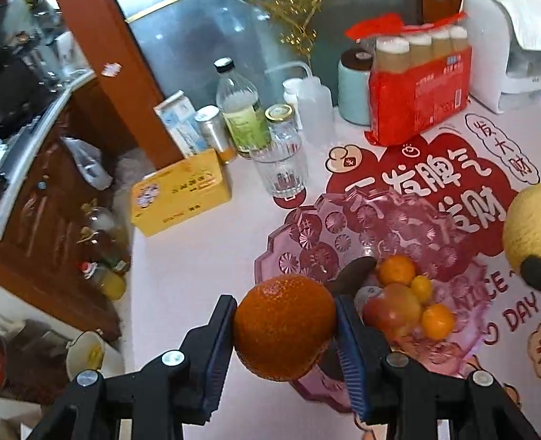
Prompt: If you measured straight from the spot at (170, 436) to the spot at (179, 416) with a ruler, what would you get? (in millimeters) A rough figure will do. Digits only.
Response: 16

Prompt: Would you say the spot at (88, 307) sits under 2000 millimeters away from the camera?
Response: yep

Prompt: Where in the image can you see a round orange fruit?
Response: (285, 327)

